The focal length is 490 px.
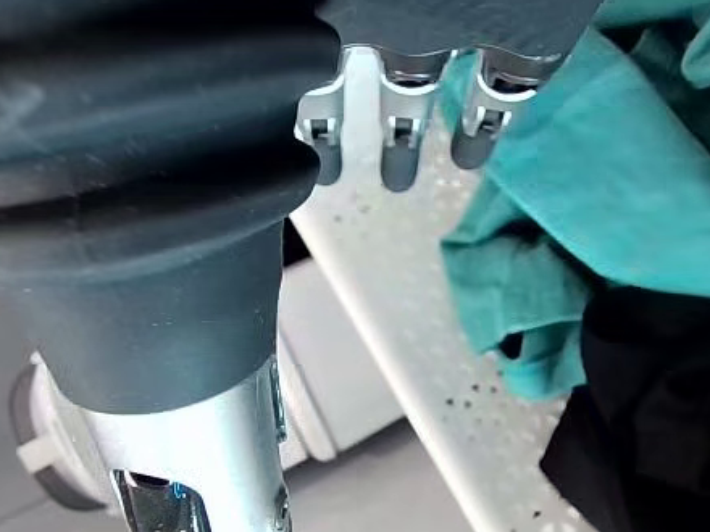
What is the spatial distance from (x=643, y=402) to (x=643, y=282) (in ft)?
0.161

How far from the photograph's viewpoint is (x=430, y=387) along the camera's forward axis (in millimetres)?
223

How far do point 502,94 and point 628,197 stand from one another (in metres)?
0.060

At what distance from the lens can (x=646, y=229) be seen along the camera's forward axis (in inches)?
6.01

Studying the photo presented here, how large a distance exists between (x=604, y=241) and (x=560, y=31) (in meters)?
0.086

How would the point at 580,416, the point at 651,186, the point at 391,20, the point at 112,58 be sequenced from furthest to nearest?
1. the point at 580,416
2. the point at 651,186
3. the point at 391,20
4. the point at 112,58

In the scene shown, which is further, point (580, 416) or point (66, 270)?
point (580, 416)

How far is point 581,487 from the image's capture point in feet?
0.663

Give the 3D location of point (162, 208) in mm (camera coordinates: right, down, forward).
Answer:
(-17, -5, 44)

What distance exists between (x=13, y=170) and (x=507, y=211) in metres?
0.190

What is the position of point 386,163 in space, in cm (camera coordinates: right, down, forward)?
(1.0, -3.3, 16.1)

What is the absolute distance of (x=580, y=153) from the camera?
0.523 feet

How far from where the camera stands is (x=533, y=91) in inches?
4.82

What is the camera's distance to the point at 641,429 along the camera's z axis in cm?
17.7

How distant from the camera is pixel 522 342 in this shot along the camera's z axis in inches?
8.62

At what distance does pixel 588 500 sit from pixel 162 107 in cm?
22.3

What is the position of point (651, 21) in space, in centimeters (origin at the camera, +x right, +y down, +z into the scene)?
(9.6, -7.9, 16.6)

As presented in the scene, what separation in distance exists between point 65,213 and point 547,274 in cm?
19.5

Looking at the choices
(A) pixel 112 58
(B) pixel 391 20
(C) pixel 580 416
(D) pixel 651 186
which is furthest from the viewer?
(C) pixel 580 416

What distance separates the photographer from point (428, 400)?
0.221m

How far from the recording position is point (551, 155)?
16.6 centimetres

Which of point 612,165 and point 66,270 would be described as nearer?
point 66,270

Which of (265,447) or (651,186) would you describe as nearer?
(265,447)
